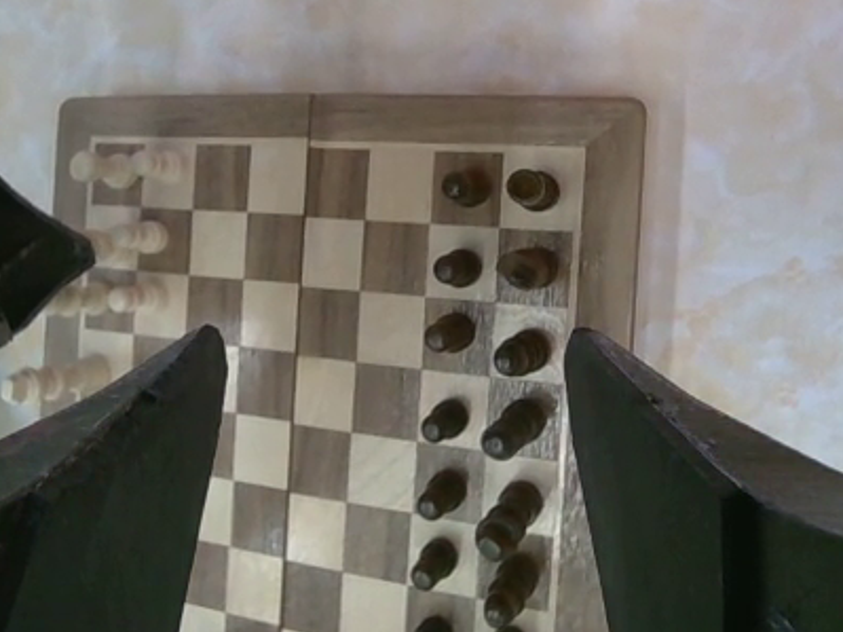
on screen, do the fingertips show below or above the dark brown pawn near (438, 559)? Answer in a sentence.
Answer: In the photo, the fingertips are above the dark brown pawn near (438, 559).
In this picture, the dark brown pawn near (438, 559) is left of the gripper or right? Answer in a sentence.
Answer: To reach the dark brown pawn near (438, 559), the hand has to go right.
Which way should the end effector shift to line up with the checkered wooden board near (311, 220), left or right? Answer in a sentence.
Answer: With the gripper as reference, the checkered wooden board sits to the left.
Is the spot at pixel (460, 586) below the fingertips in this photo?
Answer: Yes.
